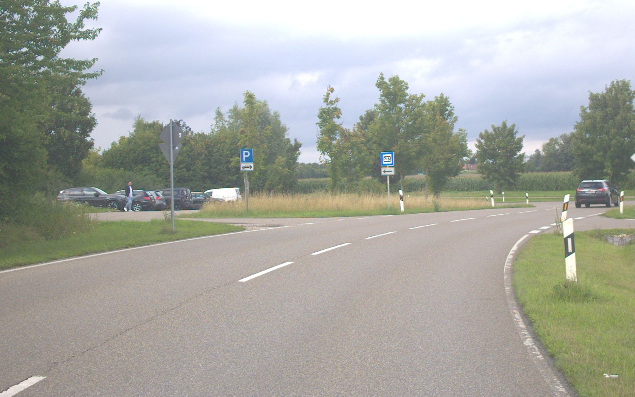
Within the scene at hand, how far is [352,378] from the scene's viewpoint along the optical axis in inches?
340

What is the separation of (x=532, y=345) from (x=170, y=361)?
3480 millimetres

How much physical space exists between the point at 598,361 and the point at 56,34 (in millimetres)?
19590

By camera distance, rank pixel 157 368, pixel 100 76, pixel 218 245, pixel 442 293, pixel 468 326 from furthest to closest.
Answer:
pixel 100 76, pixel 218 245, pixel 442 293, pixel 468 326, pixel 157 368

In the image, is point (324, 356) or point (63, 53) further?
point (63, 53)

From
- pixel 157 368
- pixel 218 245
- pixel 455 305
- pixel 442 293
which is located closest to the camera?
pixel 157 368

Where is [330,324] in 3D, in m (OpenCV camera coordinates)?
(0.16, 1.34, 11.78)

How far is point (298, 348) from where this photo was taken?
10223 millimetres

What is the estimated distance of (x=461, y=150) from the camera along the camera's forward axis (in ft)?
253

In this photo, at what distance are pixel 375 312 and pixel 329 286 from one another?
3.00 m

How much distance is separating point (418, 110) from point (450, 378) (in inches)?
2176

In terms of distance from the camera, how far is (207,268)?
726 inches

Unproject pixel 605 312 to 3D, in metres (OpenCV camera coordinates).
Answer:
(3.29, 1.33, 12.85)

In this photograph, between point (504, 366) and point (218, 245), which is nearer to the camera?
point (504, 366)

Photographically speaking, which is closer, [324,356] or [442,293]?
[324,356]

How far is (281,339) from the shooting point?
1077cm

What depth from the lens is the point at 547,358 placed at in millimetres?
9960

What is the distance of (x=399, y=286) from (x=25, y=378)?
8290 mm

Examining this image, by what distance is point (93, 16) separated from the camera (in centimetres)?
2636

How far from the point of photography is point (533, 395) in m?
8.13

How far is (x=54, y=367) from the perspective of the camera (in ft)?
29.4

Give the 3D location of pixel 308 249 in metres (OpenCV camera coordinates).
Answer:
(-0.15, 1.13, 23.65)

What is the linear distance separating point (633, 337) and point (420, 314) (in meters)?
2.80
